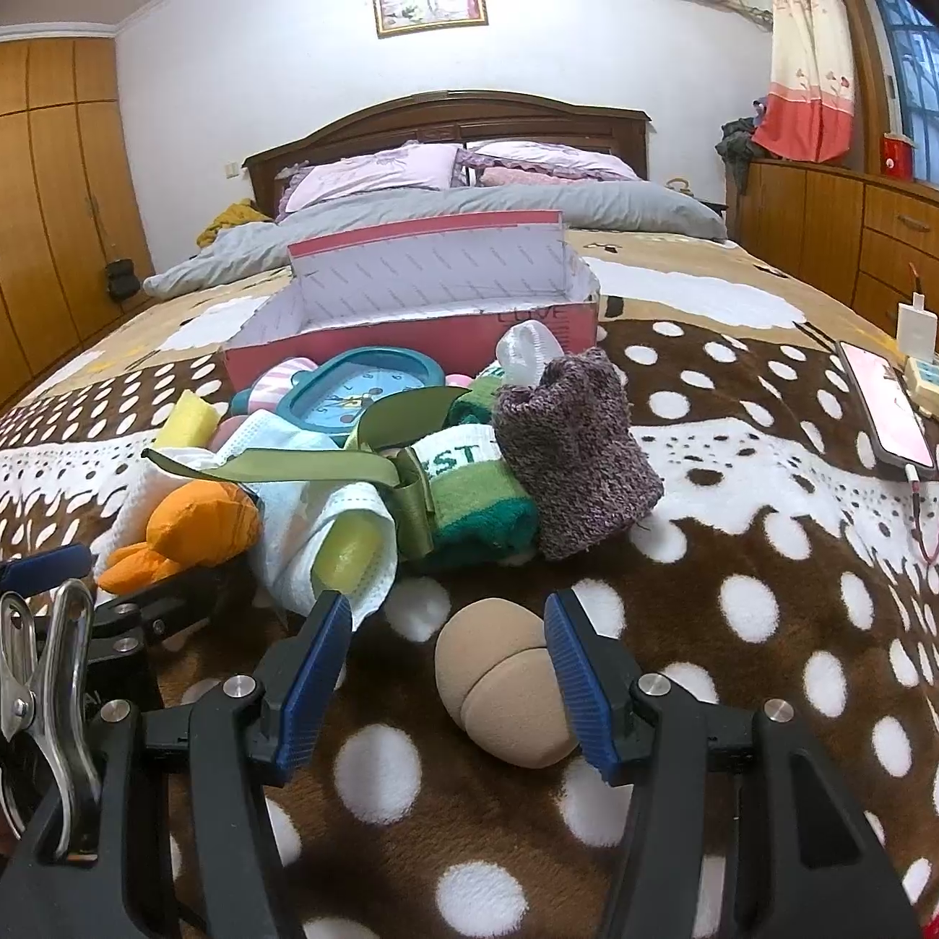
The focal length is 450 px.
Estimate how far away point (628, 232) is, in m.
0.884
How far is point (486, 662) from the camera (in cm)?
10.8
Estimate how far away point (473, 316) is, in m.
0.260
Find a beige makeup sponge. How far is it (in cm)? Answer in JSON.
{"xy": [499, 689], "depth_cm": 10.3}
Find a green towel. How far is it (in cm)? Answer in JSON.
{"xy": [483, 513], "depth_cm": 15.2}
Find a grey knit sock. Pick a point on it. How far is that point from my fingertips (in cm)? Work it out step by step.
Where the fingertips would meet: pixel (454, 608), depth ≈ 12.9 cm
Grey knit sock: pixel (567, 445), depth ≈ 14.7 cm
Ahead = object depth - fingertip depth = 14.7 - 12.9 = 1.8 cm
Right of the fingertips ≈ 3.8 cm
Down from the fingertips ≈ -5.0 cm
Distance = √(ahead² + right² + down²) = √(1.8² + 3.8² + (-5.0)²) = 6.5 cm
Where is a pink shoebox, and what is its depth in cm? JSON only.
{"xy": [439, 288], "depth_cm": 40.8}
